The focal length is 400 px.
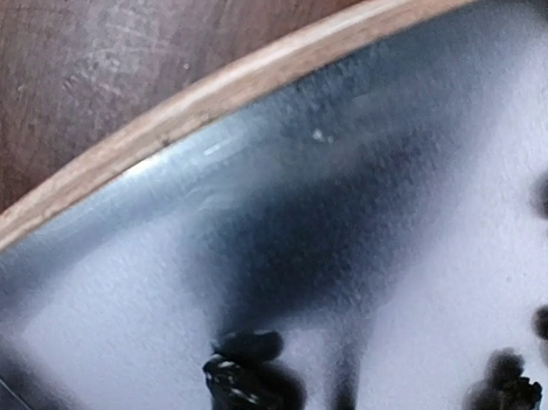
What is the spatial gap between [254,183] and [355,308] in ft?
0.106

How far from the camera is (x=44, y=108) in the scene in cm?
6.1

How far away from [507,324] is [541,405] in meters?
0.047

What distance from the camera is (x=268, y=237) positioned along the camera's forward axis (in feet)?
0.228

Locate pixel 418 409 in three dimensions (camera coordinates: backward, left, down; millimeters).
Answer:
(-89, -38, 53)

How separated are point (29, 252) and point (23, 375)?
4.5cm

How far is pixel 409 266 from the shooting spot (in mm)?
71

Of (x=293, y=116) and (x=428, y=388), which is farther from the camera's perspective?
(x=428, y=388)

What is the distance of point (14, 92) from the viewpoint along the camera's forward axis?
0.060 m

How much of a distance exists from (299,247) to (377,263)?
1.5cm

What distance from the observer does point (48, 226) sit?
6.9cm

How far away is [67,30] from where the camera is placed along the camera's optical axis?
0.056 metres

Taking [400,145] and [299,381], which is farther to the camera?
[299,381]

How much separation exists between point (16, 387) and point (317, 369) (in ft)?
0.287

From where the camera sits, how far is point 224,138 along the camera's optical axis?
0.062m

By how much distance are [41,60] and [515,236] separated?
94mm

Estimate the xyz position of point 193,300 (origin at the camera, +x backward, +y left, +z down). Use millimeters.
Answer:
(-76, 16, 19)

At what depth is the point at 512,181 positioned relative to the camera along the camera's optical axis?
64 mm

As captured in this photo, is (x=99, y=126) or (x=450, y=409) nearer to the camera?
(x=99, y=126)

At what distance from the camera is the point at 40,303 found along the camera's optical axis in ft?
0.254

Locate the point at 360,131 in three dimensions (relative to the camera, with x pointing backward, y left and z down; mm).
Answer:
(-62, -14, -12)
